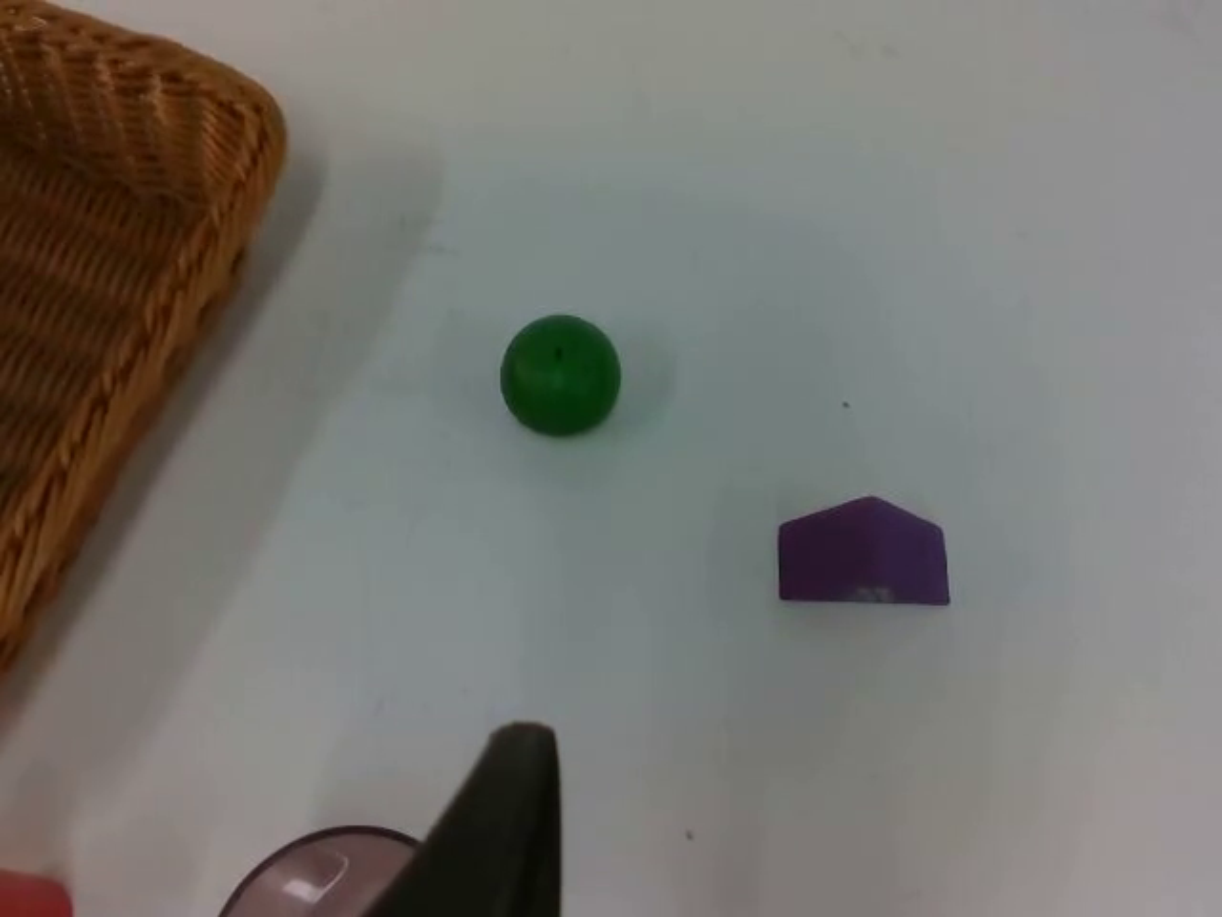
Using the wrist camera's axes, express the position of the basket at pixel (96, 287) relative to the green ball at pixel (560, 373) as left/right, up/down and forward/back distances. Use centimetres. Roughly is fine. Positive means right and up and forward. Answer in JSON.
Answer: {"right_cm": -19, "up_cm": 4, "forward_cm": 5}
Is the translucent cup at pixel (316, 870) a place that the basket at pixel (96, 287) reaches by moving closer to the camera or farther from the camera? Answer in JSON.
Answer: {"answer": "closer"}
To bring the translucent cup at pixel (316, 870) to the basket at pixel (96, 287), should the robot move it toward the left or the right side of the image? Answer in JSON.
Answer: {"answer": "left"}
